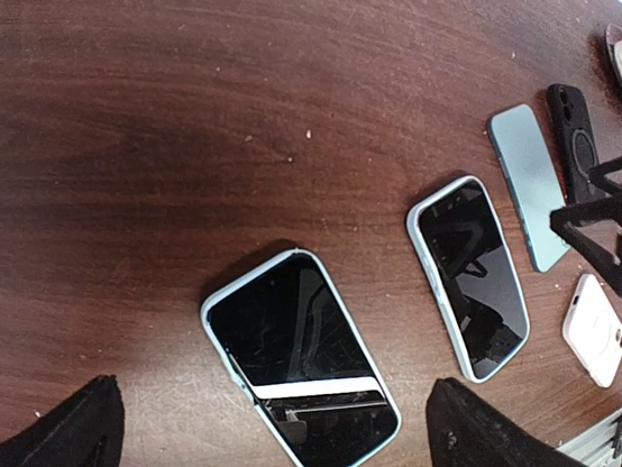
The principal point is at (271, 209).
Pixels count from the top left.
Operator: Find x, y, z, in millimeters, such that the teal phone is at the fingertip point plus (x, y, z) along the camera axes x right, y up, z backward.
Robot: (212, 118, -188)
